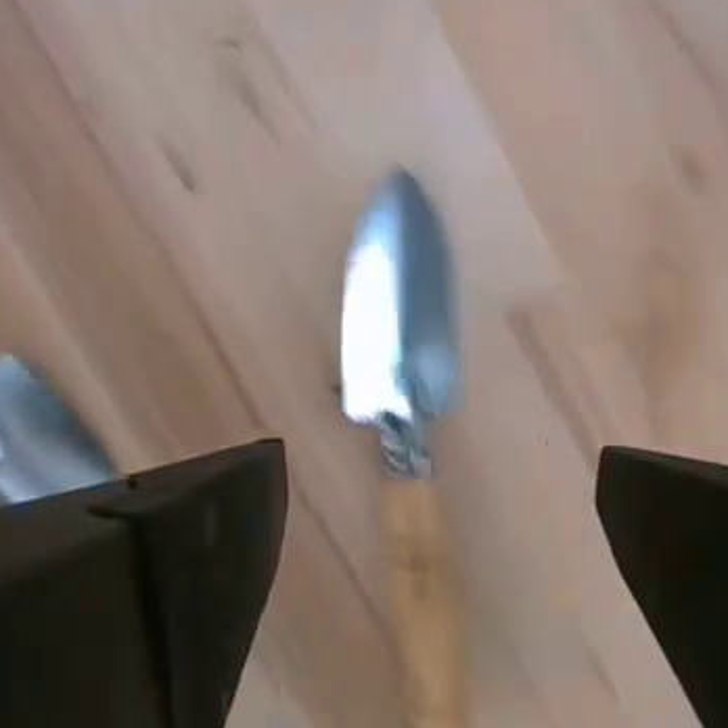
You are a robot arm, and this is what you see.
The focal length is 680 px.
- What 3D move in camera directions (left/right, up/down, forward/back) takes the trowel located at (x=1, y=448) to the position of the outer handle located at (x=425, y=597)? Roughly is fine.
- 119mm right, then 46mm down, then 14mm forward
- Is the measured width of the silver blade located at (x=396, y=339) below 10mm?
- Nope
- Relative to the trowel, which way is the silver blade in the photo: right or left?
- Right
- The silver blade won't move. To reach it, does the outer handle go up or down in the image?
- Up
